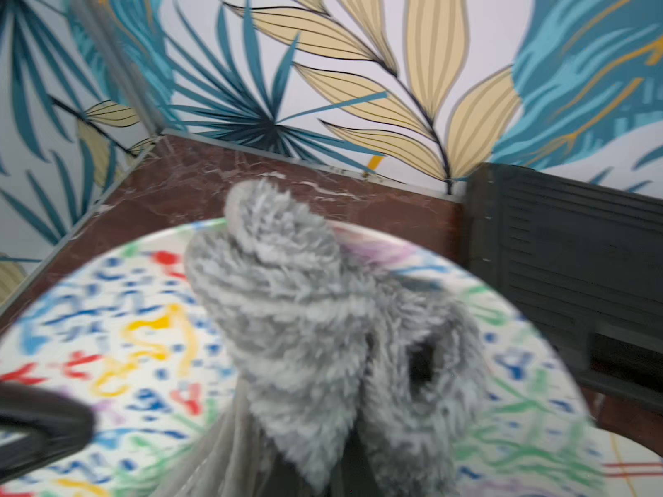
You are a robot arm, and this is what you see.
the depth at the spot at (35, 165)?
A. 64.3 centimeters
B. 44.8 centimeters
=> B.
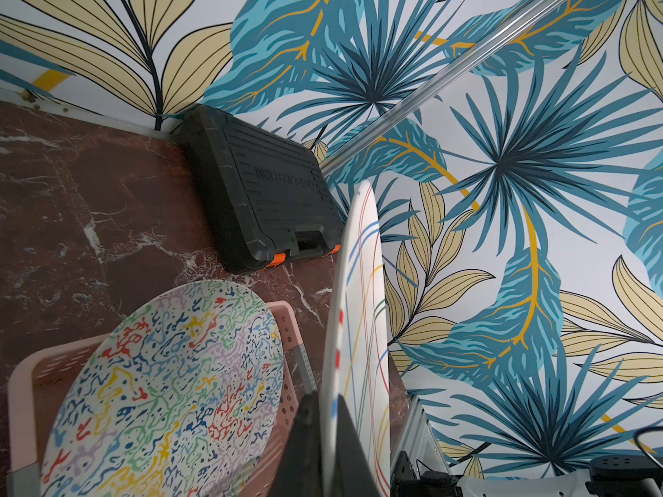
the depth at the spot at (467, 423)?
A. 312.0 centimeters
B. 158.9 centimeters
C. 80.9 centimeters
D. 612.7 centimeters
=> C.
